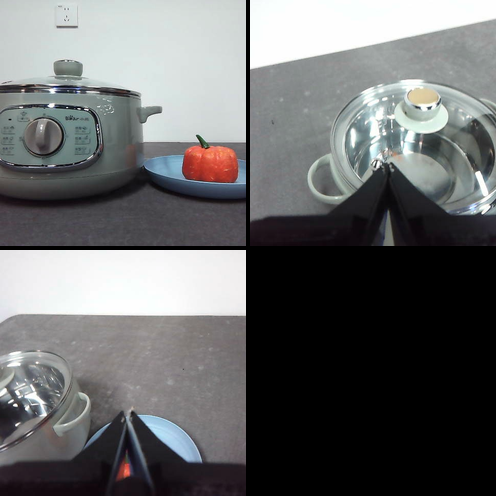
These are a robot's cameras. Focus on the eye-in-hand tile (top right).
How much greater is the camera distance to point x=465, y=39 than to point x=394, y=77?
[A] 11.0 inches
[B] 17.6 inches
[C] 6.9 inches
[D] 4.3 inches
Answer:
[C]
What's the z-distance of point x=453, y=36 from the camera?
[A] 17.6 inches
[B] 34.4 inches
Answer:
[B]
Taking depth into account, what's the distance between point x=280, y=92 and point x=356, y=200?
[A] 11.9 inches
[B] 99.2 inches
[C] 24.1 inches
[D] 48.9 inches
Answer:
[C]
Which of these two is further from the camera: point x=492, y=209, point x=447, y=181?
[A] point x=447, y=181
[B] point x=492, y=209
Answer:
[A]
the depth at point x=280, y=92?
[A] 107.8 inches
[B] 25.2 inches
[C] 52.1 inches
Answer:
[B]
